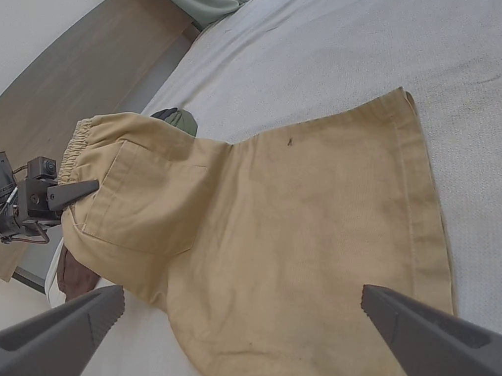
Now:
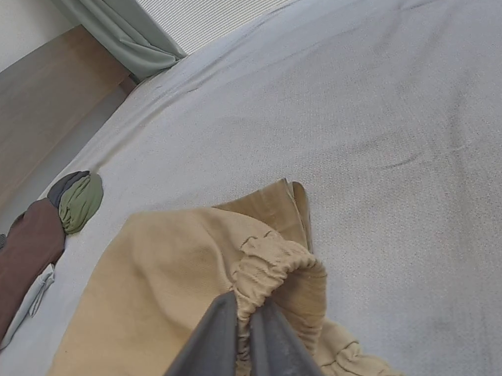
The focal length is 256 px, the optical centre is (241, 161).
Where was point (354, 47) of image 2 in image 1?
out of view
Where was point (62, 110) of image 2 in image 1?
[132, 59]
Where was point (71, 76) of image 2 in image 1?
[138, 27]
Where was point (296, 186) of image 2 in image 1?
[408, 94]
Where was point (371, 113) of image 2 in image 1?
[460, 43]
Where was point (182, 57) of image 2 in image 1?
[245, 1]
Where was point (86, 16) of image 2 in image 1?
out of view
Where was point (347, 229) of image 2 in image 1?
[452, 125]
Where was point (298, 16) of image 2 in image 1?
out of view
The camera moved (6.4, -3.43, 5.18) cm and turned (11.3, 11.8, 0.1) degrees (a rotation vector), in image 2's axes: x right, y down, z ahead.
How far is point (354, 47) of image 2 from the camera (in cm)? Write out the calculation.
In image 1: out of view, so can't triangulate
Depth by eye ~ 31.8 cm
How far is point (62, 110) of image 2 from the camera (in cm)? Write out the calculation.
In image 1: (132, 59)
Lens distortion: too large to triangulate
Depth by eye ~ 96.8 cm
